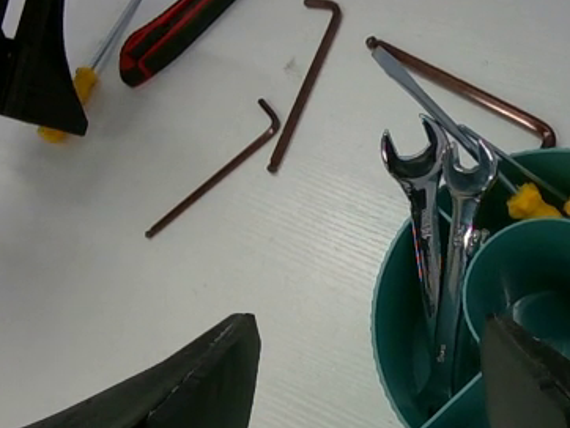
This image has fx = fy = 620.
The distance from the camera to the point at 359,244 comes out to 384 millimetres.
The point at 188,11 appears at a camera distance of 508 millimetres.
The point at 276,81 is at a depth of 465 millimetres.
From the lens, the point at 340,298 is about 375 millimetres away.
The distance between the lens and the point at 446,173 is 255 millimetres.
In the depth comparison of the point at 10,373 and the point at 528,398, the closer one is the point at 528,398.
